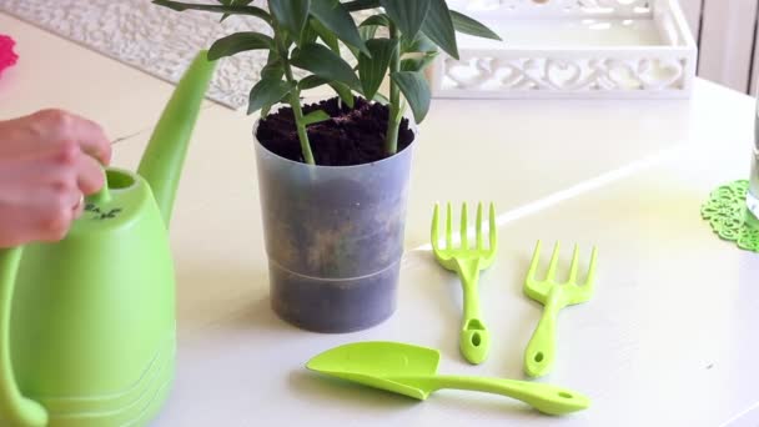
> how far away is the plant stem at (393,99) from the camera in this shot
approximately 137 centimetres
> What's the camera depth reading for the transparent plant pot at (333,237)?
approximately 138 centimetres
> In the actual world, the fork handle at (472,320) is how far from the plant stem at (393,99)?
approximately 20 centimetres
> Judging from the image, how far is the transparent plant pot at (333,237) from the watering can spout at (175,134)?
approximately 15 centimetres
